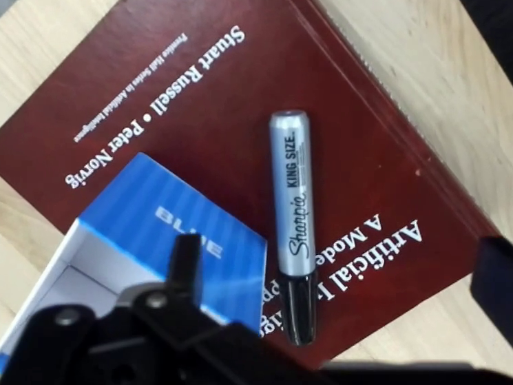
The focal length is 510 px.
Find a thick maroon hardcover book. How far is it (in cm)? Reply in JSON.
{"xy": [215, 49], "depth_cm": 26.0}
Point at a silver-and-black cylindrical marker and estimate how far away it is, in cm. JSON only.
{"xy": [288, 124], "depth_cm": 25.2}
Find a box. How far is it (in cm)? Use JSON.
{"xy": [148, 208], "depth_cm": 24.2}
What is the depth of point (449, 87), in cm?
29.4
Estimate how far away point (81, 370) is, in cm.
9.9
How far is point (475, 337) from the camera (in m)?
0.355
